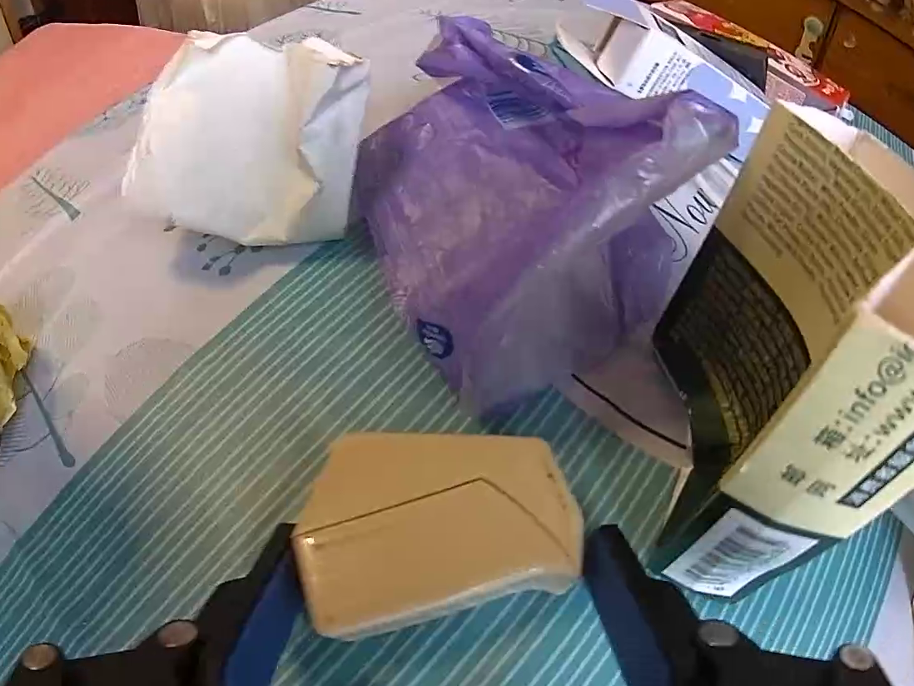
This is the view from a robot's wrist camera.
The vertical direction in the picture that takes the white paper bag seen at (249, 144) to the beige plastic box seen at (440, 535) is down.
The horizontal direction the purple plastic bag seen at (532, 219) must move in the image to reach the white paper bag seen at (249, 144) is left.
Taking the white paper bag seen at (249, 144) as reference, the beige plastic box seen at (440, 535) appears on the right side in the photo.
